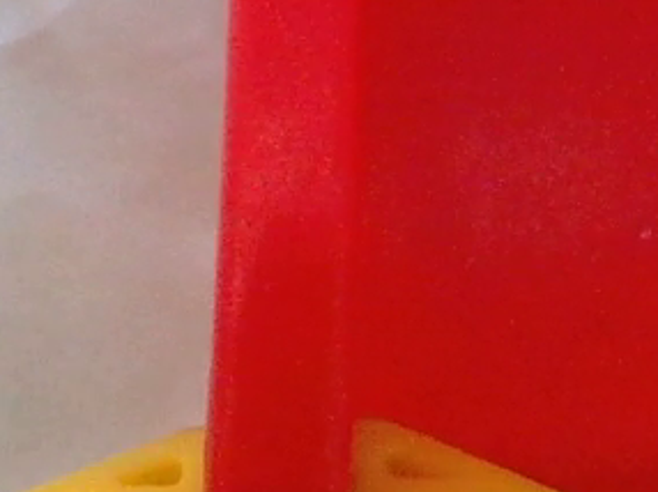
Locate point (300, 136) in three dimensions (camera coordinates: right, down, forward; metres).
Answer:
(-0.002, -0.008, 0.068)

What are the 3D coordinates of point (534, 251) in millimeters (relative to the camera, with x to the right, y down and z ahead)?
(32, 1, 147)

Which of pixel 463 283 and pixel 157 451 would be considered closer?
pixel 157 451

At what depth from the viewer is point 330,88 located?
0.07 meters

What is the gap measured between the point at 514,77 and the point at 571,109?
11mm

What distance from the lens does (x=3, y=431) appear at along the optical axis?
145 mm

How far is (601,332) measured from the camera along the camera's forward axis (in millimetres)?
146

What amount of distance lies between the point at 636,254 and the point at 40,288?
0.10 metres

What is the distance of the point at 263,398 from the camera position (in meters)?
0.07

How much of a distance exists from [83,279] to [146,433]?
0.03 metres

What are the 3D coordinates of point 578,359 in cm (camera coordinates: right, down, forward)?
(3.8, 1.7, 14.5)

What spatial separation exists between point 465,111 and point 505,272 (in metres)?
0.03

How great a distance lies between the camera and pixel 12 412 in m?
0.15

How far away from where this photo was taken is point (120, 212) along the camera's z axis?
0.494ft

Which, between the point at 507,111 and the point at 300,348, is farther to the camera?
the point at 507,111

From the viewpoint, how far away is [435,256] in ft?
0.48

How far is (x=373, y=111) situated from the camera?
14.8 centimetres

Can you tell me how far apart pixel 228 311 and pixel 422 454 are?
0.03m

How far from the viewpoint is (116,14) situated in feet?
0.51

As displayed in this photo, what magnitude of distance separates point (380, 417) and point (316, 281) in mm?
79

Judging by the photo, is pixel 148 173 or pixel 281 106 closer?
pixel 281 106
